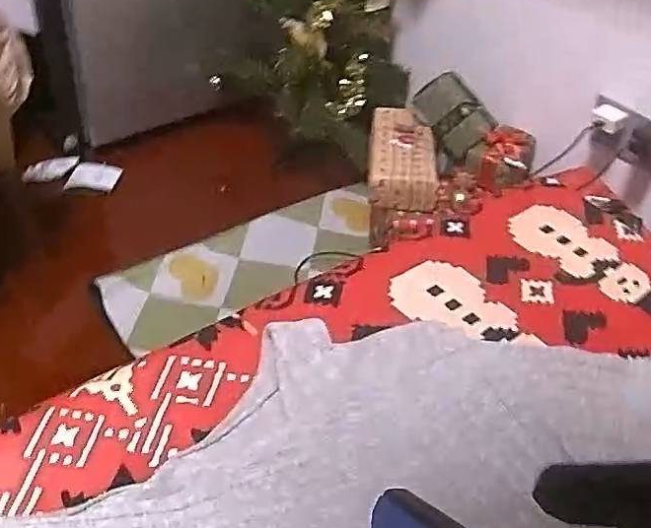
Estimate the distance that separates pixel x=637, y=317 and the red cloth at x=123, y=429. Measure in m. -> 0.353 m
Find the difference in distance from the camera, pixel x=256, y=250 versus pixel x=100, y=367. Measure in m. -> 0.226 m
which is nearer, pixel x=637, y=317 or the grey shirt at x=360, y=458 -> the grey shirt at x=360, y=458
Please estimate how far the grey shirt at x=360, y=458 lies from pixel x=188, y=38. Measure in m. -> 1.438 m
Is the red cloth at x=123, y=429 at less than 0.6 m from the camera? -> yes
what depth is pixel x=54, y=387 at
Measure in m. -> 1.073 m
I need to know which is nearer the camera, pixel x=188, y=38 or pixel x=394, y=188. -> pixel x=394, y=188
